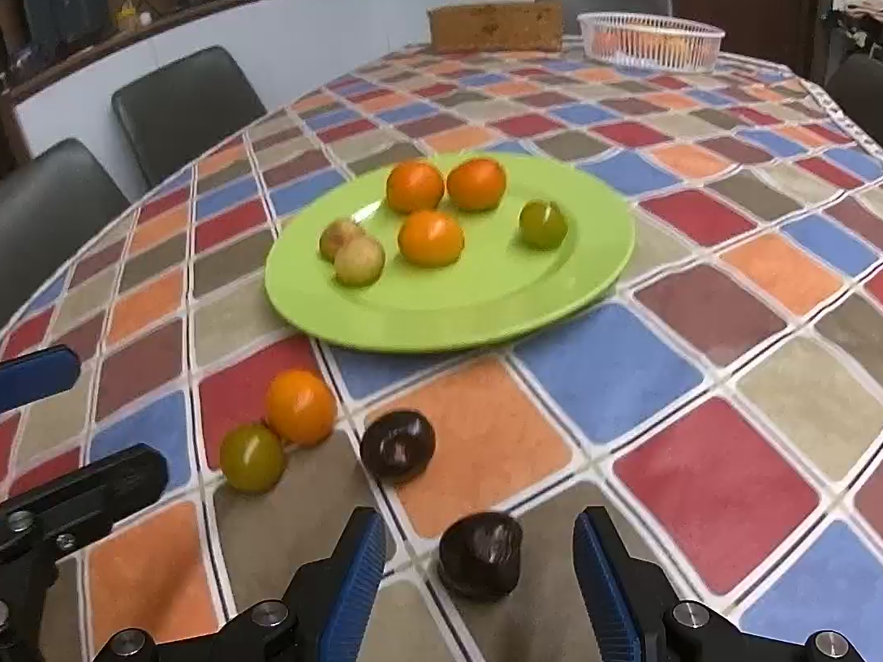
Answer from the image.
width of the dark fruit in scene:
1.0 in
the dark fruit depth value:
5.8 in
